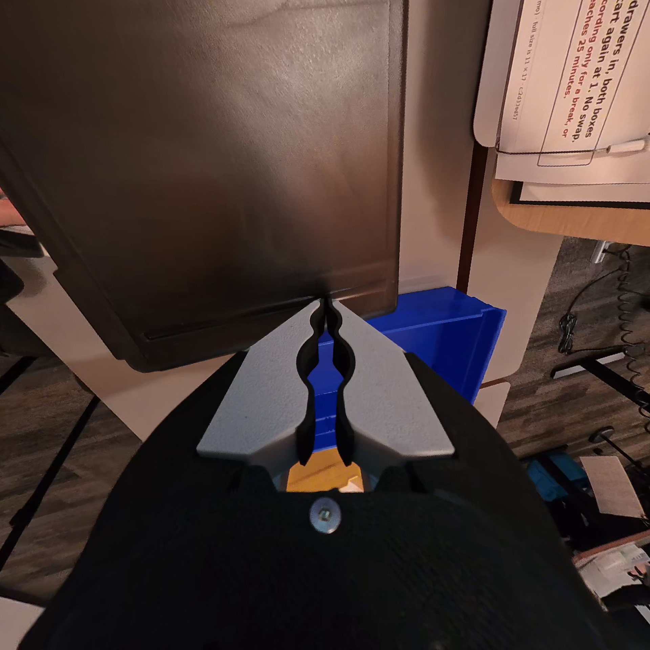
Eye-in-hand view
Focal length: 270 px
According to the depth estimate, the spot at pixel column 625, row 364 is 81.7 inches from the camera.
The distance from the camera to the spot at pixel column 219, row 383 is 3.2 inches.
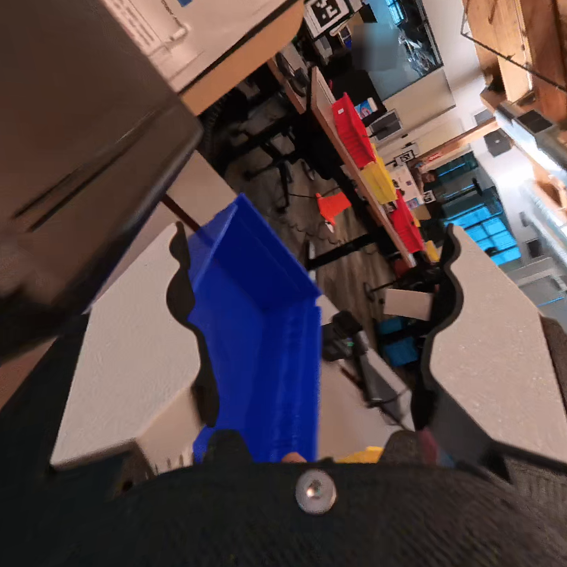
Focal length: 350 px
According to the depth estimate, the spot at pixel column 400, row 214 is 83.1 inches from the camera.
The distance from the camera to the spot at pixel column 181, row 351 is 3.1 inches.
